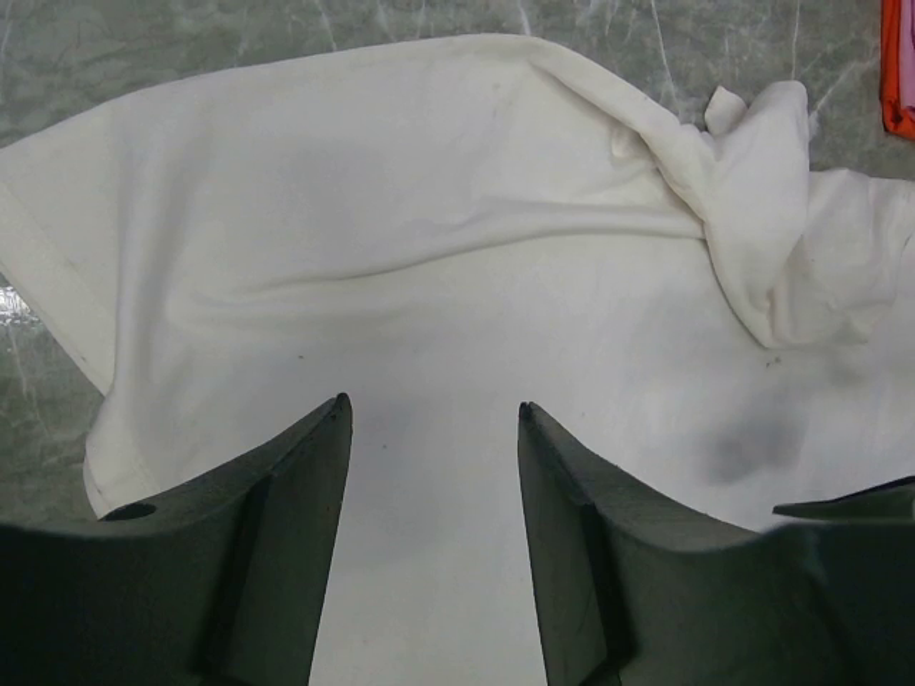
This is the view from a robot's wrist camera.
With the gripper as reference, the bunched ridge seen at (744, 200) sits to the right.
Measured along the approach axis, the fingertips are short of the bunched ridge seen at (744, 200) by 22.7 cm.
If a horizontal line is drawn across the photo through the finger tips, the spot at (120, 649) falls below it.
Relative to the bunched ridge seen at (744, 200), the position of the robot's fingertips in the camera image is lower.
